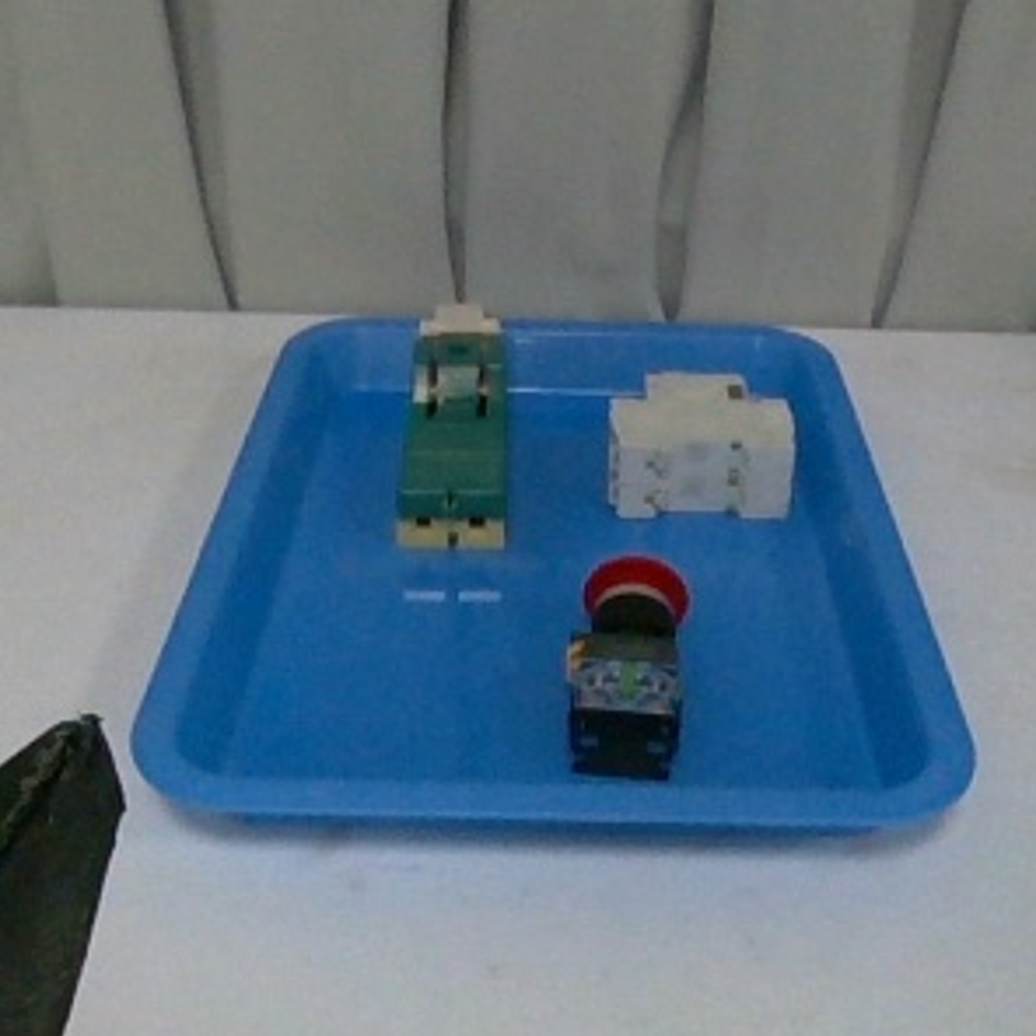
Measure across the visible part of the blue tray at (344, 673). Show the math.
Actual size ≈ 26.1 cm
Opposite edges: (197, 567), (914, 581)
Apparent size = √((914 − 197)² + (581 − 567)²) = 717 px
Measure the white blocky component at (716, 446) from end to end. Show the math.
Actual size ≈ 7.5 cm
Opposite edges: (610, 446), (792, 446)
Apparent size = 792 − 610 = 182 px
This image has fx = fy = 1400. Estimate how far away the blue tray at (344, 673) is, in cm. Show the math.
Distance = focal length × actual size / apparent size = 1400 × 26.1 / 717 = 51.0 cm
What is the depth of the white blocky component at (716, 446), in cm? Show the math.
Distance = focal length × actual size / apparent size = 1400 × 7.5 / 182 = 57.7 cm
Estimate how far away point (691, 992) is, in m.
0.393
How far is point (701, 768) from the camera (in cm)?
46.5
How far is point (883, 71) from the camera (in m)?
0.667
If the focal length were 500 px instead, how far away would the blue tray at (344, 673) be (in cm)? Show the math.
Distance = focal length × actual size / apparent size = 500 × 26.1 / 717 = 18.2 cm
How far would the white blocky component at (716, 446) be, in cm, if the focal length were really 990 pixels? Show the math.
Distance = focal length × actual size / apparent size = 990 × 7.5 / 182 = 40.8 cm
